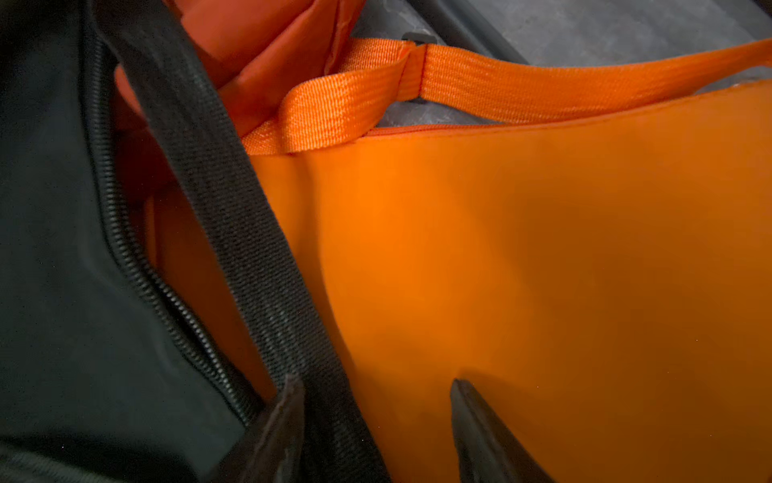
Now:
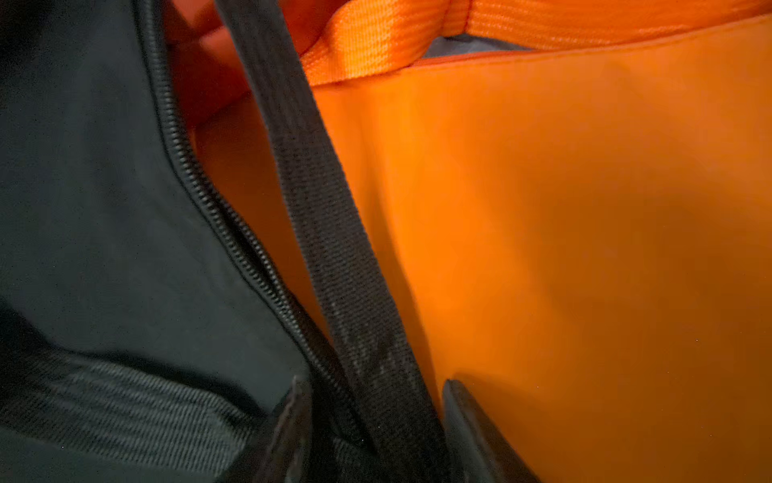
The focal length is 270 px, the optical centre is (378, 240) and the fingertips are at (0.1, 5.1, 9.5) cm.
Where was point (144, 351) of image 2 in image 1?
[80, 431]
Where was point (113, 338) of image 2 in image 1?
[49, 421]
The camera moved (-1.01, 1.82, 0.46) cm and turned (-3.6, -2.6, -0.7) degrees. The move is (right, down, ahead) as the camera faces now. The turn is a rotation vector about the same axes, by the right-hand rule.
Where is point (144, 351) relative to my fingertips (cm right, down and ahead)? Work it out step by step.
Match in image 1: (80, 431)
Lens distortion: small, but non-square pixels can throw off triangulation
Depth by eye ≈ 9.5 cm
Right of the camera ≈ -8.3 cm
Down from the camera ≈ 3.7 cm
Offset = (right, down, depth) - fingertips = (-8.3, 3.7, 9.5) - (0.1, 5.1, 9.5) = (-8.4, -1.4, 0.0) cm
Would the fingertips close on that exact spot? no
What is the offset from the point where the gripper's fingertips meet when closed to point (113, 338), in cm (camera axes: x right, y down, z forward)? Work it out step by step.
Match in image 1: (49, 421)
Lens distortion: small, but non-square pixels can throw off triangulation
Depth by eye ≈ 9.5 cm
Right of the camera ≈ -9.4 cm
Down from the camera ≈ 3.2 cm
Offset = (right, down, depth) - fingertips = (-9.4, 3.2, 9.5) - (0.1, 5.1, 9.5) = (-9.5, -1.9, 0.0) cm
Would the fingertips close on that exact spot? no
